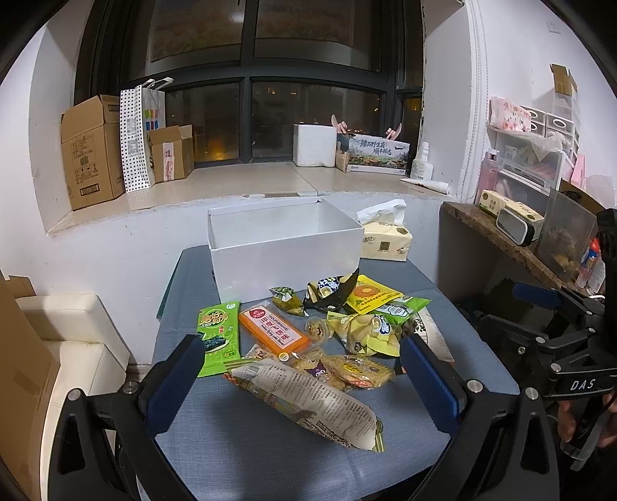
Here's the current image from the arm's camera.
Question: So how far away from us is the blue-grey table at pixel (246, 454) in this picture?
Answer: Approx. 20.5 centimeters.

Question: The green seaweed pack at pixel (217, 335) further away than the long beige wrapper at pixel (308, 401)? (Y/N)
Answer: Y.

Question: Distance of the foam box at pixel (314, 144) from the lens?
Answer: Approx. 87.4 centimeters.

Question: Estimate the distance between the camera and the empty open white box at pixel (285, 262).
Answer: Approx. 41.2 centimeters.

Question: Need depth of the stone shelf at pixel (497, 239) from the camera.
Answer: Approx. 50.4 centimeters.

